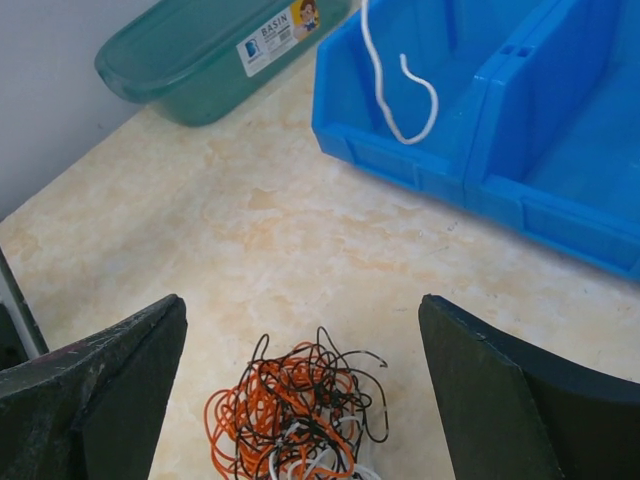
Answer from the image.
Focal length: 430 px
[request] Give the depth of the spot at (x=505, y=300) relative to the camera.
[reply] 29.6 cm
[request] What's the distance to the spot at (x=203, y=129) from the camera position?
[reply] 54.8 cm
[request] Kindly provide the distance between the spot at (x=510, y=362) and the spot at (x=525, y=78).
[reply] 24.2 cm
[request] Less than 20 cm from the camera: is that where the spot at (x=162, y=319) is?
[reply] yes
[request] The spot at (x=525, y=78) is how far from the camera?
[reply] 27.2 cm
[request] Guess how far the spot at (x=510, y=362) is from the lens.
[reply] 8.6 cm
